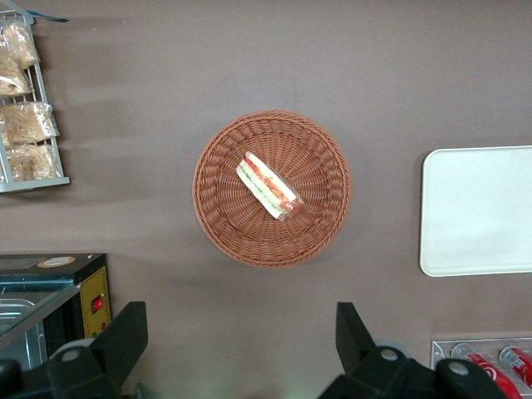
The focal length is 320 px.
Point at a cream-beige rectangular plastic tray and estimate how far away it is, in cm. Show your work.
Pixel: (477, 189)
Endpoints: (475, 148), (475, 273)
Size in the image = 273 - 148 = 125 px
Actual size: about 25.4 cm
Depth = focal length * actual size / size in the image = 320 * 25.4 / 125 = 65.0 cm
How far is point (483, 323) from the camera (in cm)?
67.7
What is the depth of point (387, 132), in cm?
61.0
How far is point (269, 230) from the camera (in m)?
0.620
